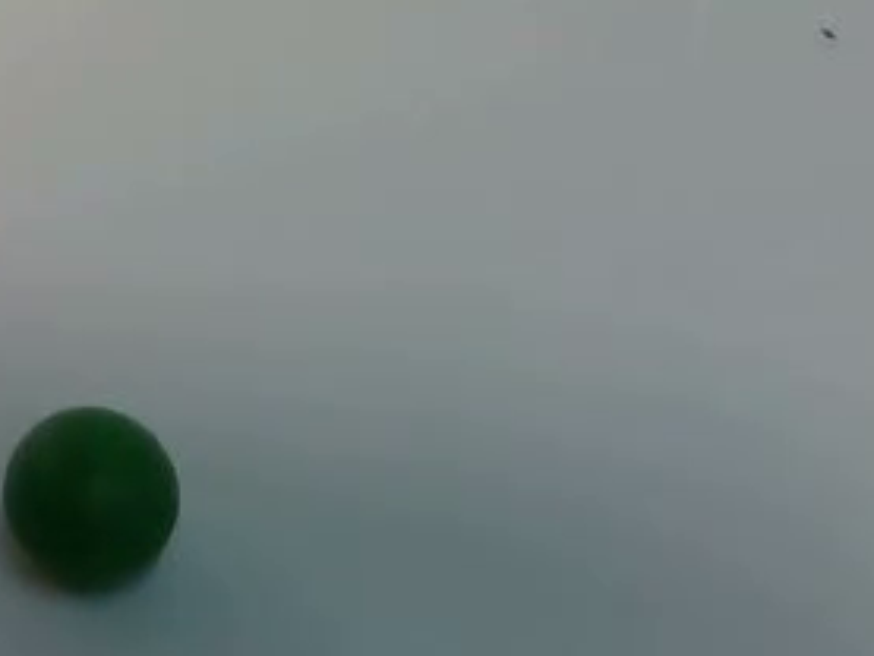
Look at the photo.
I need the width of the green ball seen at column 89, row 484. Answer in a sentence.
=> The physical width of the green ball seen at column 89, row 484 comes out to 0.045 m.
